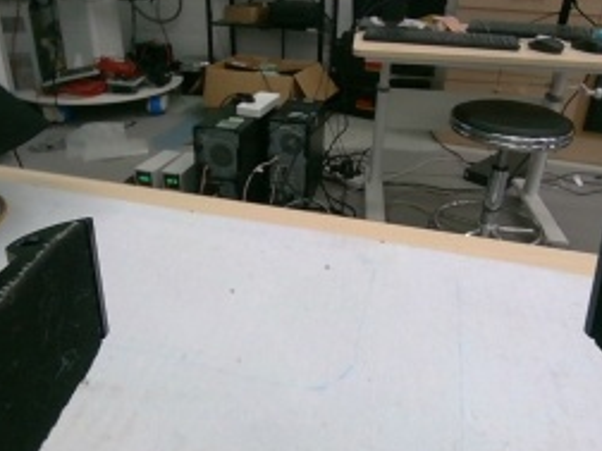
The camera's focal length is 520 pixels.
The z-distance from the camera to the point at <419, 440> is 12.0 in.
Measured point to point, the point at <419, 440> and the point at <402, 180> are 76.6 in apart.
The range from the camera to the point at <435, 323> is 15.7 in.
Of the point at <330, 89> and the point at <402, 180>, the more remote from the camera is the point at <330, 89>.
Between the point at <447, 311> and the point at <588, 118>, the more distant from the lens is the point at <588, 118>.
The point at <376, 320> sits 15.7 in from the camera.
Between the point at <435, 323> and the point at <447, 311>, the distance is 0.8 in.
